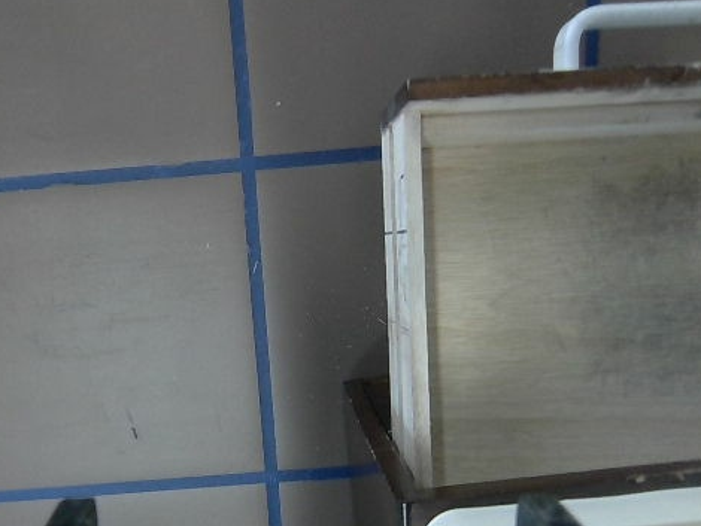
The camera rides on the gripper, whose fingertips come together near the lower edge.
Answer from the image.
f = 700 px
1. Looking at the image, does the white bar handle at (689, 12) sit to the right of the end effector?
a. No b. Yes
b.
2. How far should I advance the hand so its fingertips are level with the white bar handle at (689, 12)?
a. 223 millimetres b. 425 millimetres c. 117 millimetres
a.
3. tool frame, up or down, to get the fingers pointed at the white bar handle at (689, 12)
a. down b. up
b.
